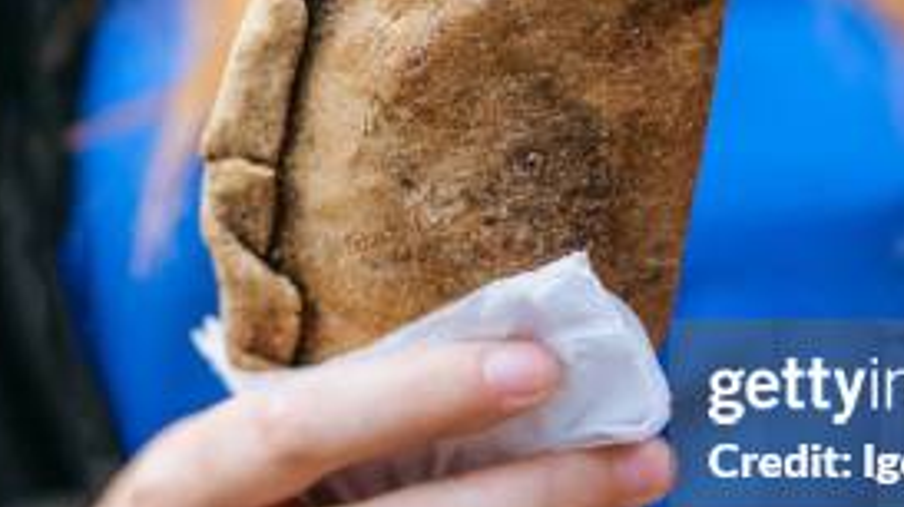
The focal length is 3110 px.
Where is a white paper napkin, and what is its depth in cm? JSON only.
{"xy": [561, 422], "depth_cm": 55.1}
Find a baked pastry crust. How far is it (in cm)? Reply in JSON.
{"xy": [481, 51], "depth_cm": 51.5}
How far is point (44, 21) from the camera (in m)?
0.738
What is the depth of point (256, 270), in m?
0.532
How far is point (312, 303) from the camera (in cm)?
54.1
